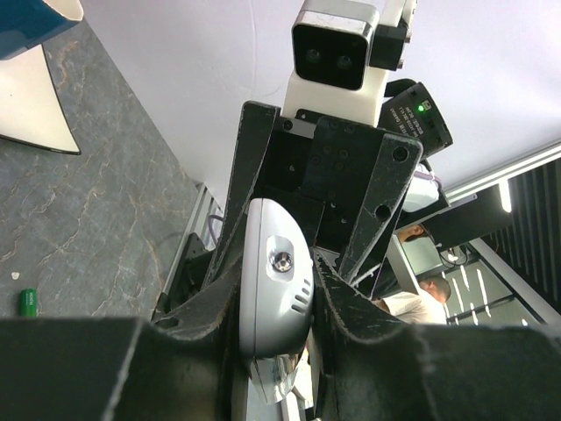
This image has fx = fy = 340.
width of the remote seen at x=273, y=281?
Approximately 1.9 centimeters
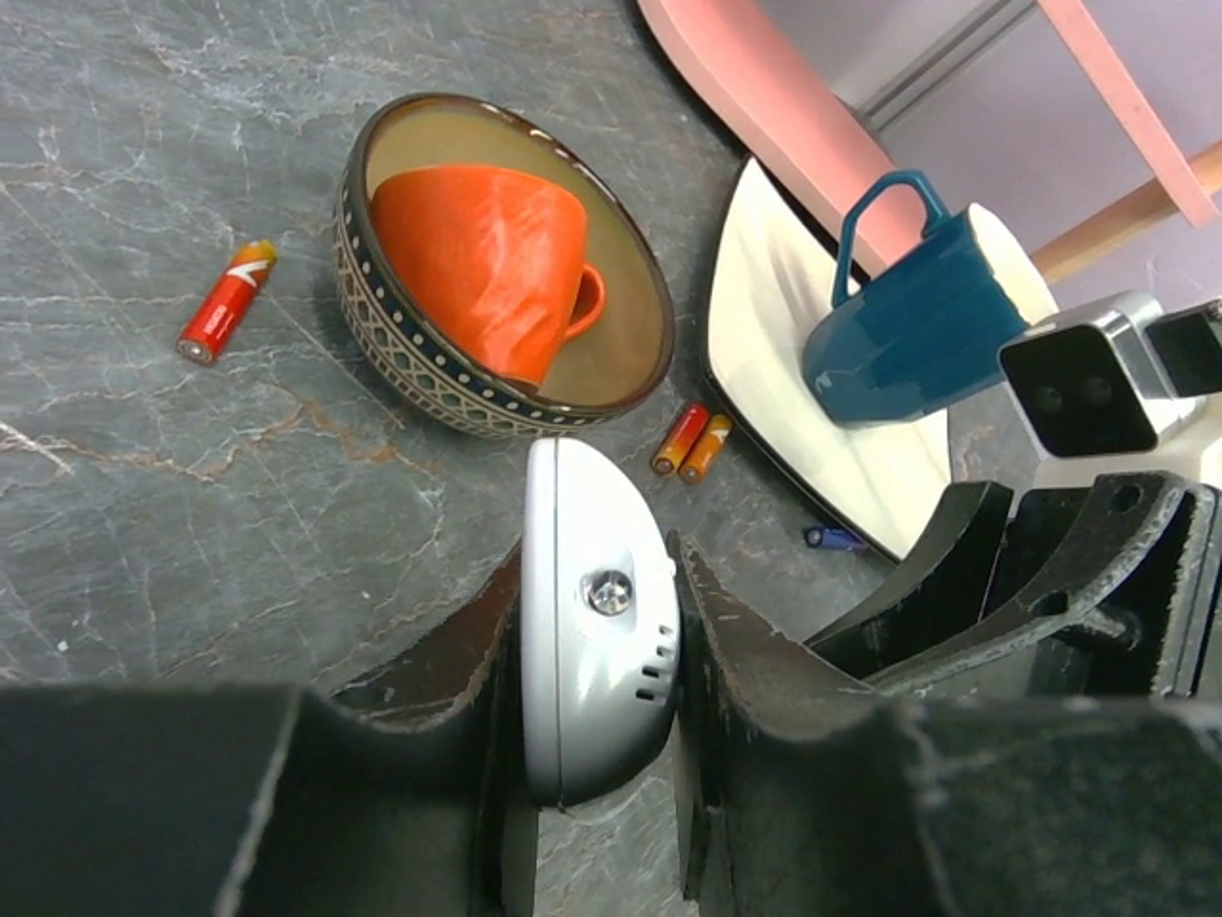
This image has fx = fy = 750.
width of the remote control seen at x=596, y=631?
Approximately 1.8 centimeters
